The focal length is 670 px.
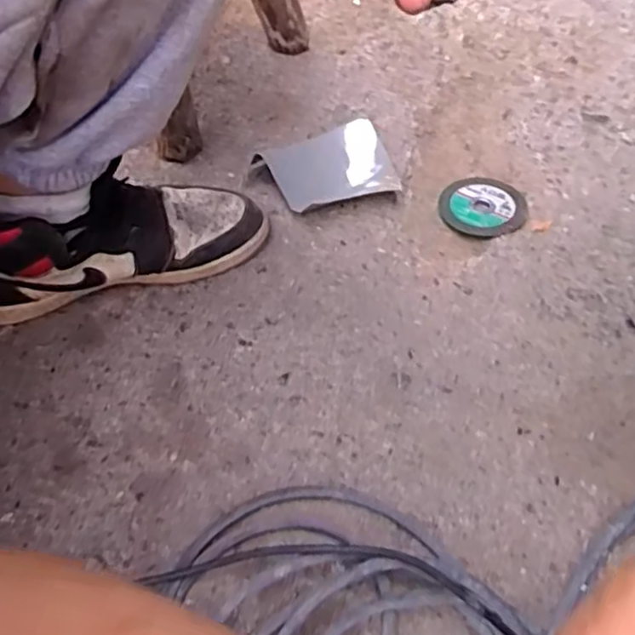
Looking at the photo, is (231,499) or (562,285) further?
(562,285)

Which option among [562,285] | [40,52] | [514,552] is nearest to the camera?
[40,52]

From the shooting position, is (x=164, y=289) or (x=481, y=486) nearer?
(x=481, y=486)

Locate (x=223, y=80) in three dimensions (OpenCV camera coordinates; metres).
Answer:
(-0.108, -0.273, 0.768)

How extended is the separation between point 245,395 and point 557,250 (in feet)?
1.089

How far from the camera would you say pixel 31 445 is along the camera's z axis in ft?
1.737

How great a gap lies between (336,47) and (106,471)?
1.868ft

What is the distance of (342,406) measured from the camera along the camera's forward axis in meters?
0.551

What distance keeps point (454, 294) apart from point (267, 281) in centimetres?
17.2

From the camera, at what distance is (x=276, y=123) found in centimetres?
72.8

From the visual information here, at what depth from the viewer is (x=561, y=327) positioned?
59.9cm

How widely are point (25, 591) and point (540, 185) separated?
62.6 cm

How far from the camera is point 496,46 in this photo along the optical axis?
2.710ft

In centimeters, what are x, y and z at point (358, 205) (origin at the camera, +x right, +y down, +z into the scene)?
(4.1, -11.1, 66.4)

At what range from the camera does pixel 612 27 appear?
83.0 centimetres

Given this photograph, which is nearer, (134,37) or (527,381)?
(134,37)

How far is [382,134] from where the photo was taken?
2.360 feet

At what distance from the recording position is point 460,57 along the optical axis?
31.72 inches

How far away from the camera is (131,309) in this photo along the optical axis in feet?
1.964

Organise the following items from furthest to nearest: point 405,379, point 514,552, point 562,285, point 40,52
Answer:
point 562,285, point 405,379, point 514,552, point 40,52

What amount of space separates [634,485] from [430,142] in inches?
16.01

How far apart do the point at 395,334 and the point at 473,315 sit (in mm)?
75

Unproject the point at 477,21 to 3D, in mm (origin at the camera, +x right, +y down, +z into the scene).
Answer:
(203, -374, 845)
